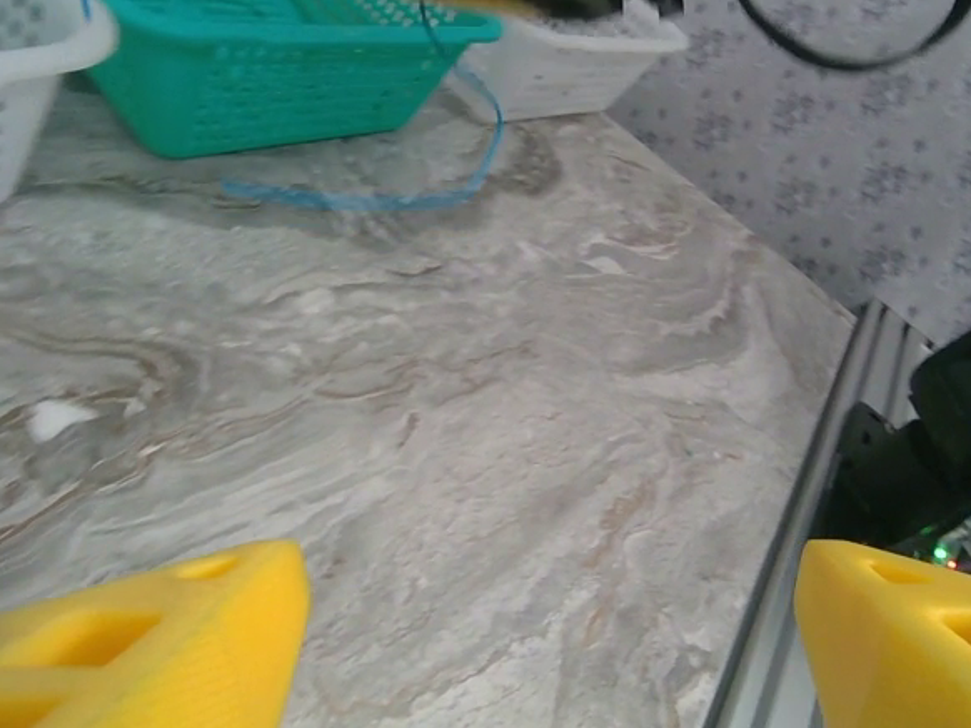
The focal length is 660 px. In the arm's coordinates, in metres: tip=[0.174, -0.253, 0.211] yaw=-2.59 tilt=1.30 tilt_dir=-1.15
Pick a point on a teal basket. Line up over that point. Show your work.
Teal basket: at (269, 37)
Where the gripper would land: below the picture
Error right in the picture ~ -0.116 m
Error up in the picture ~ 0.287 m
Picture right, in the arm's axes = (cos(yaw), sin(yaw)) = (cos(-2.59), sin(-2.59)) = (-0.852, -0.524)
Picture up, in the arm's axes = (-sin(yaw), cos(yaw)) = (0.524, -0.852)
Move = error right * picture right + error up * picture up = -0.116 * (-0.852, -0.524) + 0.287 * (0.524, -0.852) = (0.249, -0.184) m
Target = tip + move = (0.174, -0.253) + (0.249, -0.184) = (0.423, -0.437) m
Distance to move = sqrt(0.249**2 + (-0.184)**2) = 0.310 m
Already lined up (within 0.02 m)? 0.310 >= 0.02, so no
